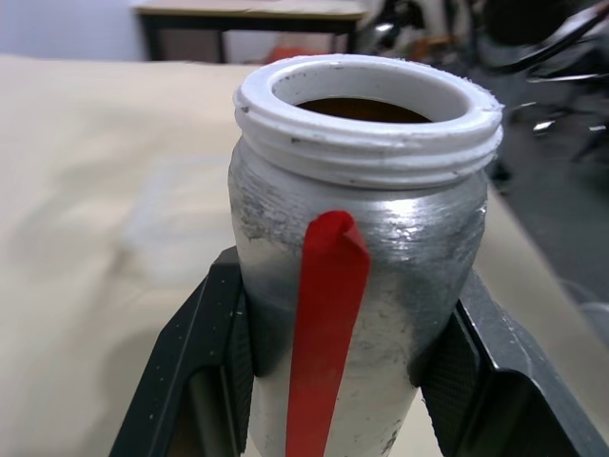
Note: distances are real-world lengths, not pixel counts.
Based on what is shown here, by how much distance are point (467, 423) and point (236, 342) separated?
1.64 inches

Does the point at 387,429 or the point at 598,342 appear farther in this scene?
the point at 598,342

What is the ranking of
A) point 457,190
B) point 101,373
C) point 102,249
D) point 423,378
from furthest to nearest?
1. point 102,249
2. point 101,373
3. point 423,378
4. point 457,190

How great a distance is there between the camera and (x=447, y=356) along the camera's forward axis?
0.068 meters

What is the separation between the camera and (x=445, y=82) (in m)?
0.065

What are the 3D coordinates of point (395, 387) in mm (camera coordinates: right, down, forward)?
(18, 30, 71)

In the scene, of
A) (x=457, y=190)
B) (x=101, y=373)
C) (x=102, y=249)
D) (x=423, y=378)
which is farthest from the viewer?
(x=102, y=249)

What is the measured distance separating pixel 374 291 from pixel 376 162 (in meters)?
0.019

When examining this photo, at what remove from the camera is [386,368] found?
6.6cm

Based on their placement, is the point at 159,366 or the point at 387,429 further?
the point at 387,429

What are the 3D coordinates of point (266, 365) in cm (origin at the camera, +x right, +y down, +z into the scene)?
(-0.7, 2.7, 7.4)

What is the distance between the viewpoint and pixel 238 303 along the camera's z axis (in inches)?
2.65

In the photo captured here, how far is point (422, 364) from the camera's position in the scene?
0.232 ft

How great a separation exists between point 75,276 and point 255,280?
9.24 inches

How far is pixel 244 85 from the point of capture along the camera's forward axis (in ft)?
0.200

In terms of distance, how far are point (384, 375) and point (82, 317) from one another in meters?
0.216

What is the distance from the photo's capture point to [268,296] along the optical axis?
6.4 centimetres

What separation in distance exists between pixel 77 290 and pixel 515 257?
304 mm

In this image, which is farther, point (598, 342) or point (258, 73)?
point (598, 342)

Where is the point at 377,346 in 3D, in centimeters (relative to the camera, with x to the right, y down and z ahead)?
(1.2, 1.9, 6.2)

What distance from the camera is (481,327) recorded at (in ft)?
0.205

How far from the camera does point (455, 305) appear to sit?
0.066m
